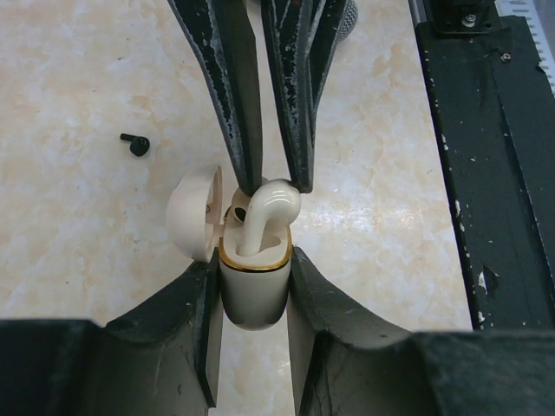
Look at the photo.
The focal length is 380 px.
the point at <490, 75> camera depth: 38.1 cm
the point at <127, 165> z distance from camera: 32.3 cm
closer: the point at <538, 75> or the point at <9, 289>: the point at <9, 289>
